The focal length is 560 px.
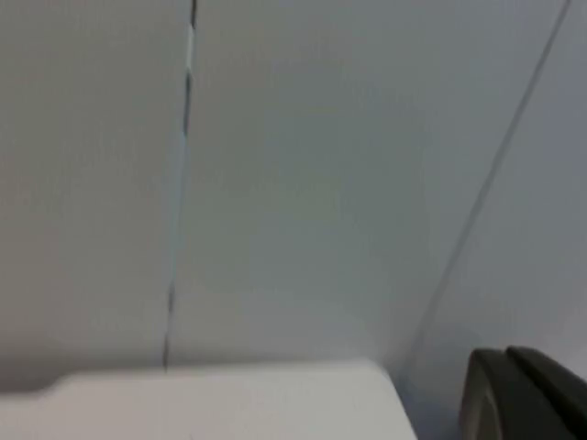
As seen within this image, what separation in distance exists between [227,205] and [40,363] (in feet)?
1.210

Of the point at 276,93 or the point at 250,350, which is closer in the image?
the point at 276,93

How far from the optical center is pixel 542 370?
0.107m

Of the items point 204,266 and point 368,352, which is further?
point 368,352

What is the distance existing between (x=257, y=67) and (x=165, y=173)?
6.35 inches

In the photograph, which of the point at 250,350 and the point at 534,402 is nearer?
the point at 534,402

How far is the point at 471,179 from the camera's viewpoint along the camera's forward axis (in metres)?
0.712

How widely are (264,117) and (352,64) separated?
0.359 feet

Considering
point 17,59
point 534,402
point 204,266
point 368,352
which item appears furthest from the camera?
point 368,352

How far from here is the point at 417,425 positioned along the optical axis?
1033 mm

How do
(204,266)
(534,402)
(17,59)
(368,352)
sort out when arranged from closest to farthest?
(534,402) < (17,59) < (204,266) < (368,352)

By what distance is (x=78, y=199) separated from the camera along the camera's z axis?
0.643 m

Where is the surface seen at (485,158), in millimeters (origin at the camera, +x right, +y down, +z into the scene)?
(239, -97, 695)

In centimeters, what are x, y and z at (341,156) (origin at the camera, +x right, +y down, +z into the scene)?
(5.8, -9.5, 66.0)

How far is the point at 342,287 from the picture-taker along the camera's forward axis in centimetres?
79.5

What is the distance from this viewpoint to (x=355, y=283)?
31.30 inches

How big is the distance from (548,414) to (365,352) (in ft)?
2.688

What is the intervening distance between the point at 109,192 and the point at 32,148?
9.1 cm

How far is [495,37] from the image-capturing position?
0.601 meters

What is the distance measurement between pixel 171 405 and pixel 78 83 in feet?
1.502

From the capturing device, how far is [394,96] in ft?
2.049

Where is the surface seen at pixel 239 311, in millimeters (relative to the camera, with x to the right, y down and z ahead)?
(-75, 107, 793)

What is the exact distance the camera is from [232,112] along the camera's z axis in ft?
1.985
